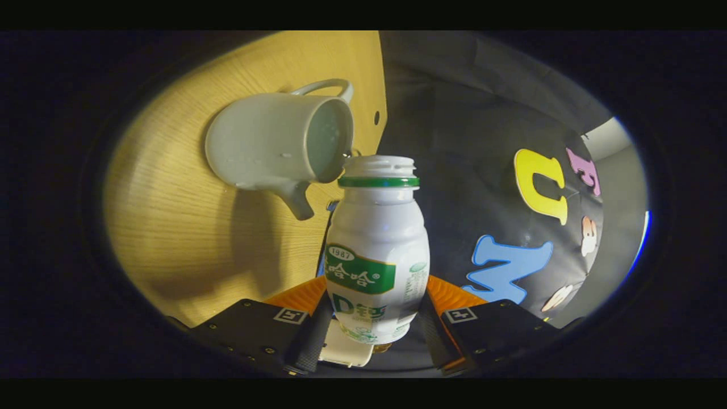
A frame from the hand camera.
Q: What is the distance between the camera and the white bottle near 377,245? Give it in metres. Leave out the unit.
A: 0.078
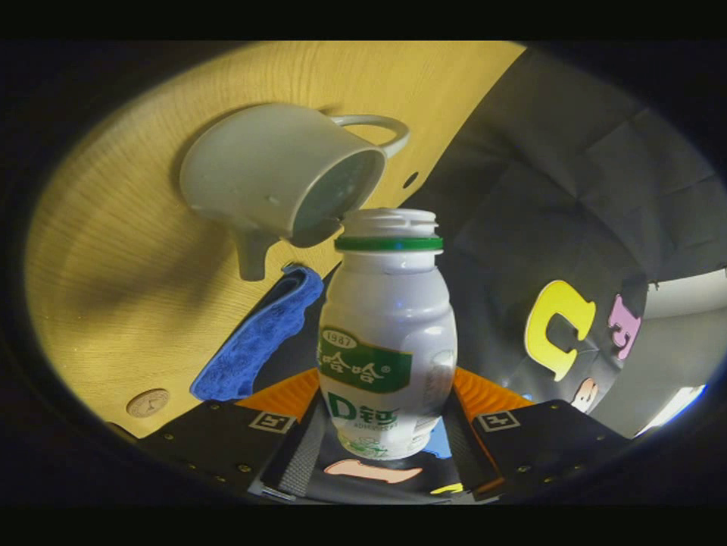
Q: What is the distance between the camera and the spot at 359,410? Give it in metres. Leave out the unit.
A: 0.085
